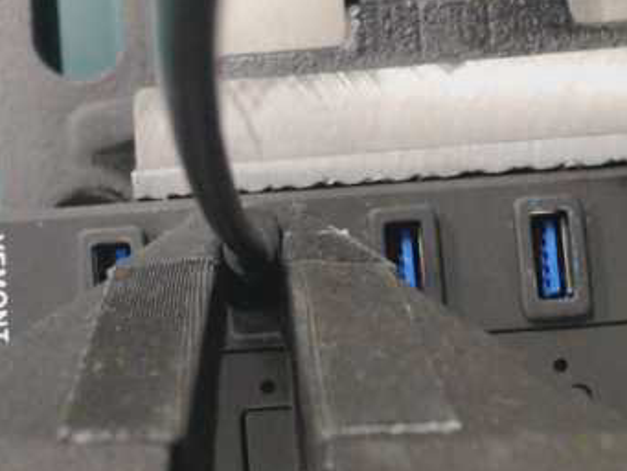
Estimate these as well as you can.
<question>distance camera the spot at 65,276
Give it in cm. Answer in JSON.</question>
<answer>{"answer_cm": 17.1}</answer>
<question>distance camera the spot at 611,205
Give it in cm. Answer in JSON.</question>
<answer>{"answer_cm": 17.5}</answer>
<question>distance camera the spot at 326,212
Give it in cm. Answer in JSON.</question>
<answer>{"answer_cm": 17.3}</answer>
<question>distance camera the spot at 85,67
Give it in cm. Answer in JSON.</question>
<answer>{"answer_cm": 23.5}</answer>
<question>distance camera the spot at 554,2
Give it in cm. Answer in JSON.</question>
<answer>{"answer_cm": 18.5}</answer>
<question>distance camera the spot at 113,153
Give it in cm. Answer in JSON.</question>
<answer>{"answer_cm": 21.4}</answer>
